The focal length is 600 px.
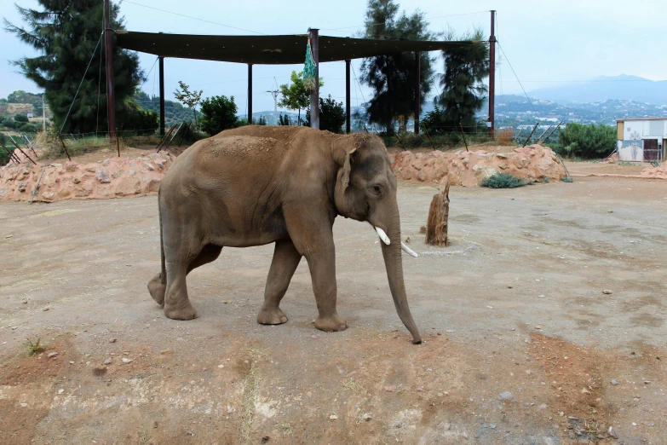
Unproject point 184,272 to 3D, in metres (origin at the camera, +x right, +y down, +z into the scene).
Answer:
(-1.68, 0.56, 6.80)

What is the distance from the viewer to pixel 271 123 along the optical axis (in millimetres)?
36812

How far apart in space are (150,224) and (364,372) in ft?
32.6

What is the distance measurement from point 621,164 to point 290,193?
118 feet

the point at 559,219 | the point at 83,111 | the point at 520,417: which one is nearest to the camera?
the point at 520,417

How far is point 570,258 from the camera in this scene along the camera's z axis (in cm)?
1045

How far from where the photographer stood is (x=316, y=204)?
6117 millimetres

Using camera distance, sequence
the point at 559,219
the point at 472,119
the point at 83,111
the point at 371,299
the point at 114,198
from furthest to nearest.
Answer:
the point at 472,119 > the point at 83,111 > the point at 114,198 > the point at 559,219 > the point at 371,299

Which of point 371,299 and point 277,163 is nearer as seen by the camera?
point 277,163

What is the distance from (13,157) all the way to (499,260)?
62.1 feet

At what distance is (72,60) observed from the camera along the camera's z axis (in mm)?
23578

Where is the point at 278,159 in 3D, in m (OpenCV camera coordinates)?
(-0.58, -0.66, 6.36)

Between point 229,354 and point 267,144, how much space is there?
87.4 inches

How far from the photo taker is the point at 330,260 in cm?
624

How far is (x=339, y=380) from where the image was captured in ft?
18.0

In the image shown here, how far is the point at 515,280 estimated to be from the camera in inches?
349

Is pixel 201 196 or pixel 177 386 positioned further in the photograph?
pixel 201 196

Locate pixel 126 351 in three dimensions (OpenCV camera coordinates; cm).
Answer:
(-206, 128, 598)

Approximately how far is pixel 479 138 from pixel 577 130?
89.5ft

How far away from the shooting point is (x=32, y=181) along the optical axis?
64.1 ft

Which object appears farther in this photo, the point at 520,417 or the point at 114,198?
the point at 114,198

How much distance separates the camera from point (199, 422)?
5180 millimetres

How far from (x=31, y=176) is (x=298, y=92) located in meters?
16.3
